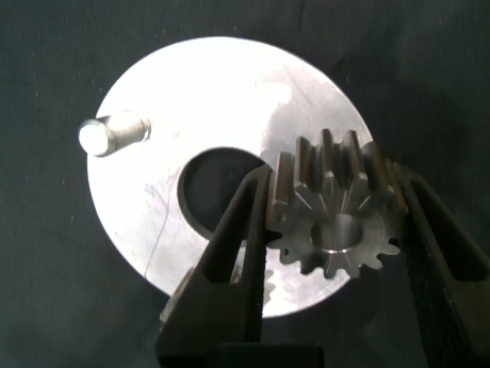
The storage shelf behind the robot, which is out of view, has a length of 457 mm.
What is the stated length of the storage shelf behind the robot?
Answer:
The stated length of the storage shelf is 457 mm.
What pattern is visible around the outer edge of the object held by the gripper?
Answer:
A regular pattern of projecting teeth separated by grooves runs around its outer edge.
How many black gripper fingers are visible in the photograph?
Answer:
Two black gripper fingers are visible.
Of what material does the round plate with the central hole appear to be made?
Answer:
The round plate appears to be made of metal.
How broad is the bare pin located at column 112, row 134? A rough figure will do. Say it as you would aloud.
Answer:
Fourteen millimetres.
